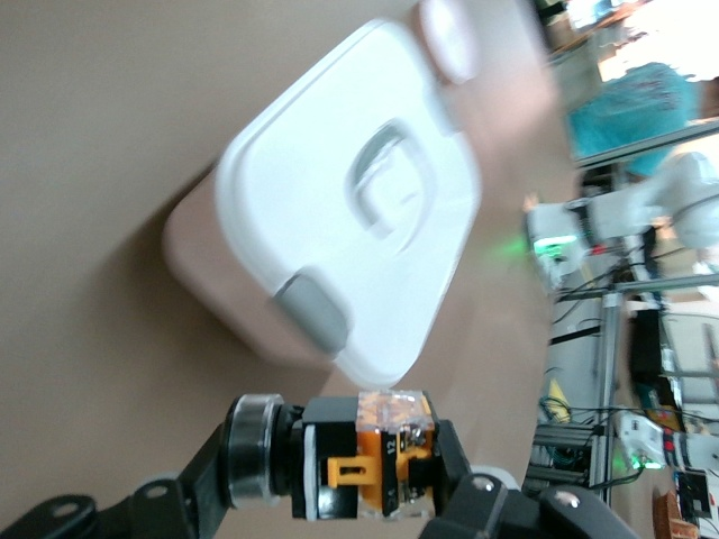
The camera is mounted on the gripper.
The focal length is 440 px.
Depth of the box @ (360, 215) from the viewer, in centimeters? Just the number.
=> 35.9
Okay, how far behind the switch @ (375, 469) does the spot at pixel (144, 152) sit, in centimeters? Just the number.
=> 25.9
For this image, determine the depth of the spot at pixel (142, 329). Report lengths in centimeters. Just the number.
=> 36.3
Based on this photo, what's the distance between the spot at pixel (399, 250) and the spot at pixel (603, 241), in centimeters? Just the number.
=> 88.7
The spot at pixel (602, 484) vs the spot at pixel (52, 127): how much deeper into the scene is the first, in centimeters? Just the number.
=> 99.3
How far is the spot at pixel (494, 398) from where the picture was taken, in centimeters? Just the number.
=> 83.0
